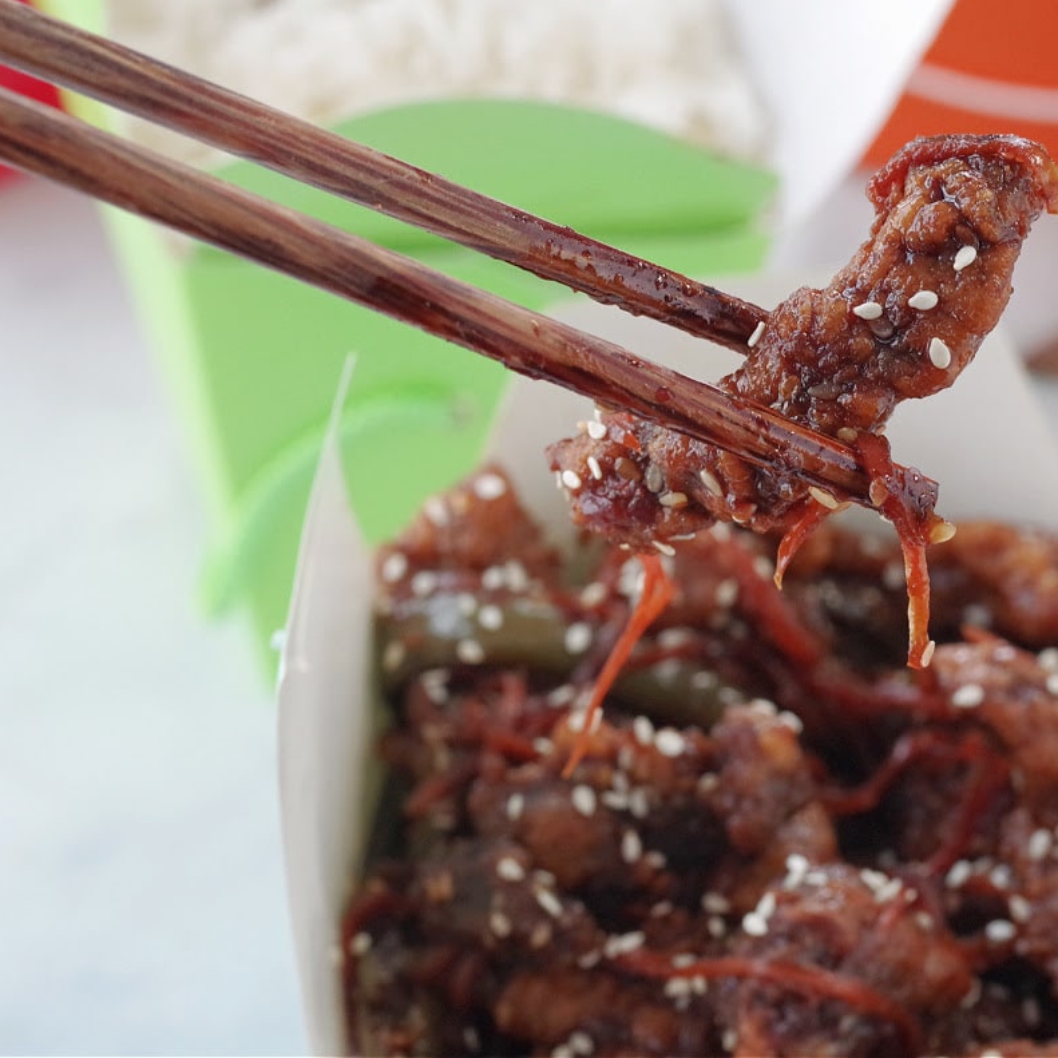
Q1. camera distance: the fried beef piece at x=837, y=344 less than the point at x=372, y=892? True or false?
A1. True

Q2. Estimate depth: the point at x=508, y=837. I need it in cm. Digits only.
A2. 29.8

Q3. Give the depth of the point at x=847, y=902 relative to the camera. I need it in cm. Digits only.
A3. 28.3

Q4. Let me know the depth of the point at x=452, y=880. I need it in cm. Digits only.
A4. 29.3

